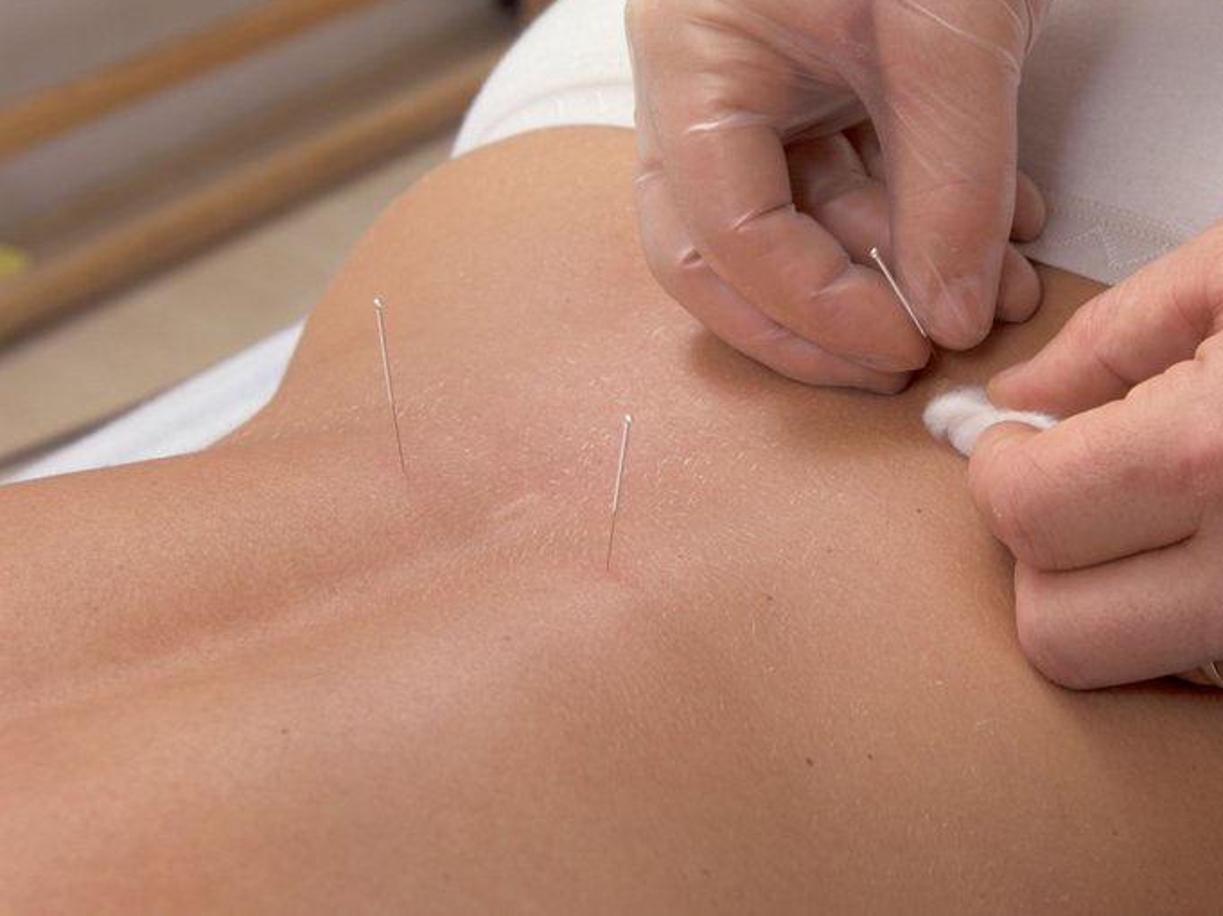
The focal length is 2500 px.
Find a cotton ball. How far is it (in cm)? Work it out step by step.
Position in the image: (974, 417)
Endpoints: (923, 417), (1055, 417)
Span in the image = 1055 − 923 = 132 px
Physical span ≈ 2.6 cm
Distance from the camera = focal length × physical span ÷ span in the image = 2500 × 2.6 ÷ 132 = 49.2 cm
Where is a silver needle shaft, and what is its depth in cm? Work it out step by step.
Position in the image: (388, 383)
Endpoints: (376, 297), (403, 471)
Span in the image = √((403 − 376)² + (471 − 297)²) = 176 px
Physical span ≈ 3.4 cm
Distance from the camera = focal length × physical span ÷ span in the image = 2500 × 3.4 ÷ 176 = 48.3 cm
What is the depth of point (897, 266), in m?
0.506
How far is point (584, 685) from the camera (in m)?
0.427
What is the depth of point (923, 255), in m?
0.495
